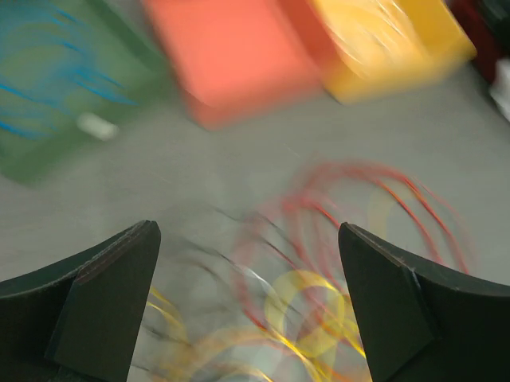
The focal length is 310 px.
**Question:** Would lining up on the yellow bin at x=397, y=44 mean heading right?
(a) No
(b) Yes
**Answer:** b

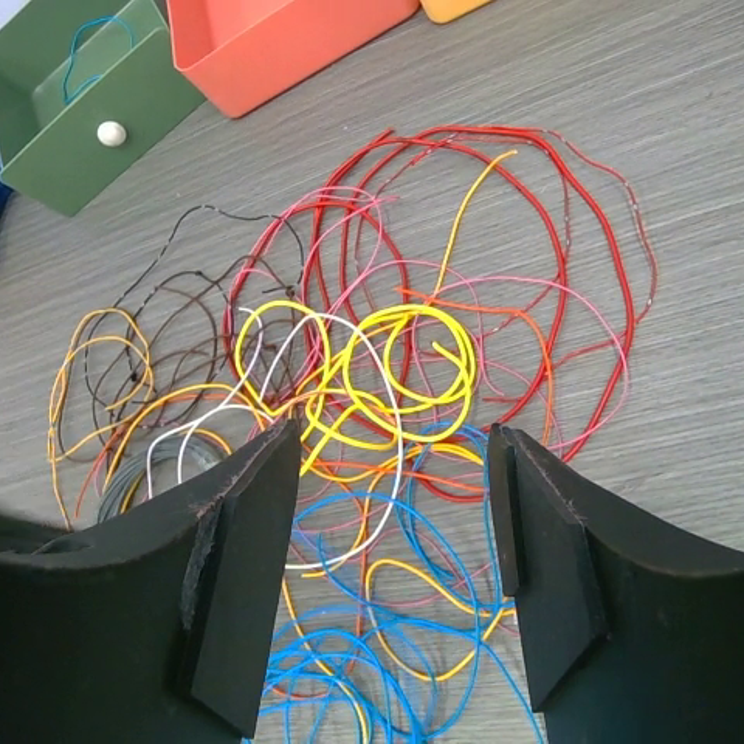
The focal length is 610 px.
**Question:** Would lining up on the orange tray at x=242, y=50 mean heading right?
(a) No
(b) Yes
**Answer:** a

